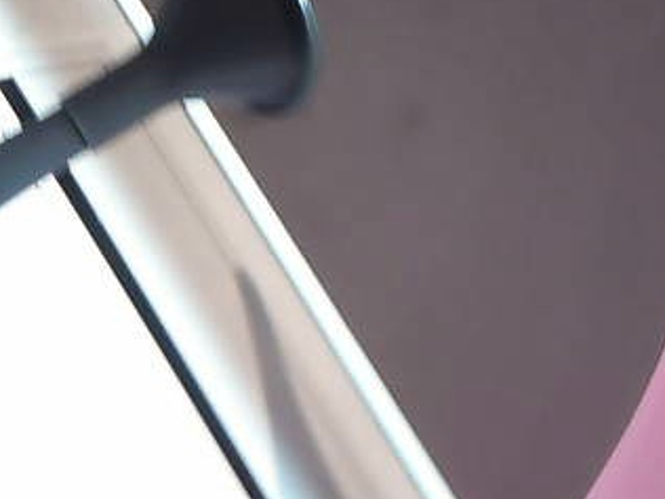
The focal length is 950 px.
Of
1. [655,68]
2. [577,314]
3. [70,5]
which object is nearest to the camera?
[655,68]

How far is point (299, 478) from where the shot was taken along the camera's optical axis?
0.527m

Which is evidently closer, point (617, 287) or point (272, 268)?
point (617, 287)

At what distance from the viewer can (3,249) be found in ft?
1.470

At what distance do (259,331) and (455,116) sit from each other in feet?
0.547

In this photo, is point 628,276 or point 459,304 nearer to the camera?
point 628,276

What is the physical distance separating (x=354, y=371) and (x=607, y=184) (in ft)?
0.647

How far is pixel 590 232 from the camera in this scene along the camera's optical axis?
0.507 metres

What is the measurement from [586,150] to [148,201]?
0.784 feet

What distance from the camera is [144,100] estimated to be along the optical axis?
25.4 cm

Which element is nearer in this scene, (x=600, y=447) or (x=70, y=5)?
(x=600, y=447)

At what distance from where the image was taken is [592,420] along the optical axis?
0.530 meters

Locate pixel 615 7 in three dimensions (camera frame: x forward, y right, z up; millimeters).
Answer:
(474, 133, 115)

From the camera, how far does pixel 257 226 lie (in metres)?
0.618

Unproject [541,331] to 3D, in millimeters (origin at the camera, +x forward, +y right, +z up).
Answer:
(532, 112, -44)

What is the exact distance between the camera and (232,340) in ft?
1.780

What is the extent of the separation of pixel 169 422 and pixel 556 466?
0.722 feet

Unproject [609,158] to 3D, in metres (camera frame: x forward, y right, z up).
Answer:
(0.493, 0.136, 0.045)

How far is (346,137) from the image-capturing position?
1.839 feet

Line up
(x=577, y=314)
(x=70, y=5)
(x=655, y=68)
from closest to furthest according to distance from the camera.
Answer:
(x=655, y=68)
(x=577, y=314)
(x=70, y=5)

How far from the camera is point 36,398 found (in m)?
0.420

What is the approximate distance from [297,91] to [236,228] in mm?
340

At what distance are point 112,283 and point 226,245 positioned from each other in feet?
0.341
